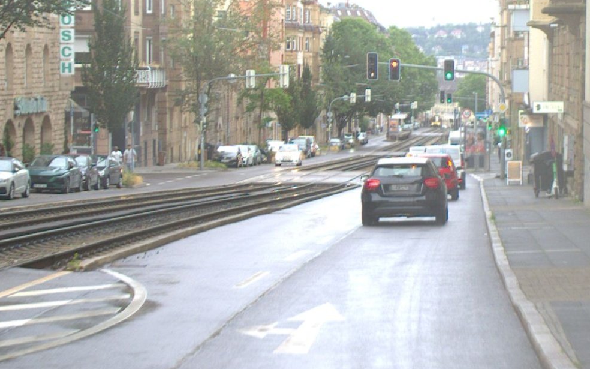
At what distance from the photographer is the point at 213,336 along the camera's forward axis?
15.6 m

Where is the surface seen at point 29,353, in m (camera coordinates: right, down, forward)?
(-1.85, 1.17, 14.38)

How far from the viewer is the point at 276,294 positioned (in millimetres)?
19839

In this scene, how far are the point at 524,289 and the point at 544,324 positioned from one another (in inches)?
175

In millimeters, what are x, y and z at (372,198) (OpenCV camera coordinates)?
(1603, 284, 42288)

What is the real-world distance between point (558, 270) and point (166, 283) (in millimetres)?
4257

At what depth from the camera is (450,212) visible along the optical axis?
1676 inches

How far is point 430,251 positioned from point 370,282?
6555mm

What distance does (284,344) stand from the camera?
49.3 feet

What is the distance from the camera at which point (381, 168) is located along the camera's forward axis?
44936 mm

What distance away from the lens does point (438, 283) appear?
21.5 meters

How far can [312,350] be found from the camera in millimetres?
14466

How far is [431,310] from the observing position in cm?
1802

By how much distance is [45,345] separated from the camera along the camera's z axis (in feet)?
48.8

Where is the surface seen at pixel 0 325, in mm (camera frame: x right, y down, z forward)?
(-2402, 1145, 16791)
